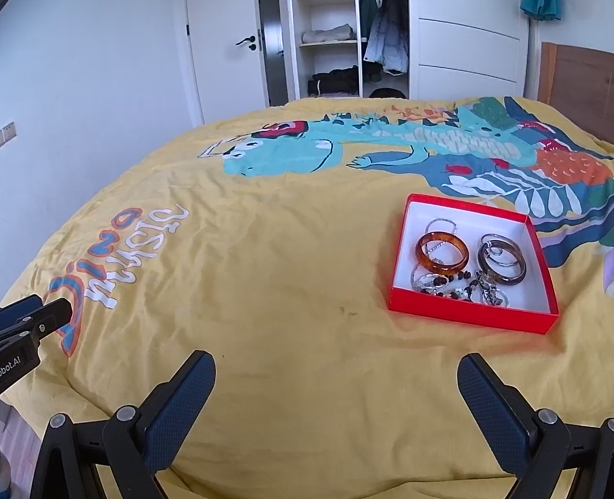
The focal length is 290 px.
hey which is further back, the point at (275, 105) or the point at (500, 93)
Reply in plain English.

When the point at (275, 105) and the point at (500, 93) are compared by camera distance, the farther is the point at (275, 105).

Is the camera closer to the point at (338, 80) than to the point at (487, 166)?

Nope

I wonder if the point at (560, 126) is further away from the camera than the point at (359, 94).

Nope

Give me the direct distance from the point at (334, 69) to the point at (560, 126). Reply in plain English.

The distance separating the point at (334, 69) and the point at (560, 126) is roughly 1.55 m.

